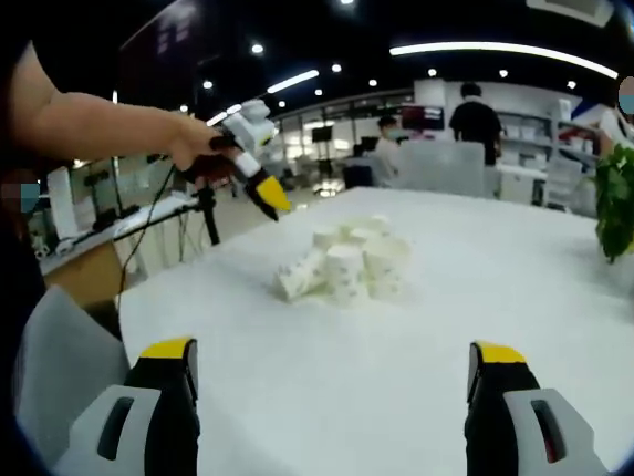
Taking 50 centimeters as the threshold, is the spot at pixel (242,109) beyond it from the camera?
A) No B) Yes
A
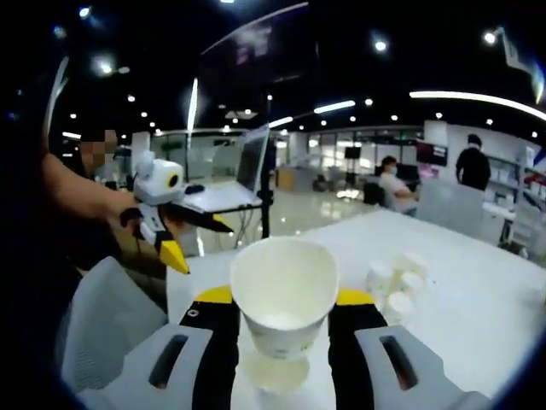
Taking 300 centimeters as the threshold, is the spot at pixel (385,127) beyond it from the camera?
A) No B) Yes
B
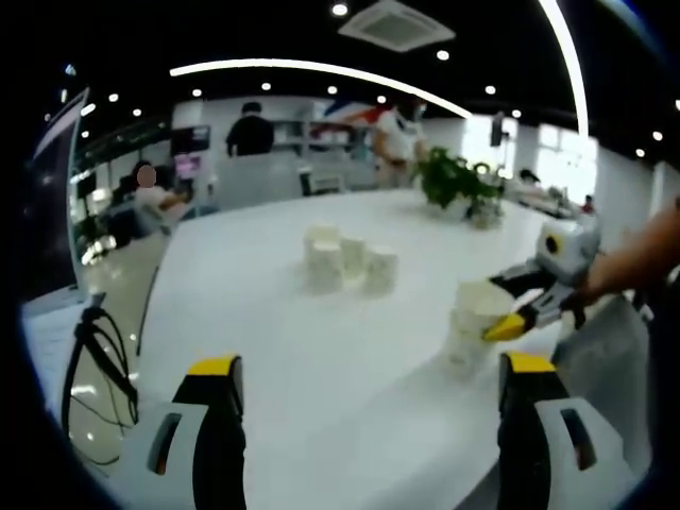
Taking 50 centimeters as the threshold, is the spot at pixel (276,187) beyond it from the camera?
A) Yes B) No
A
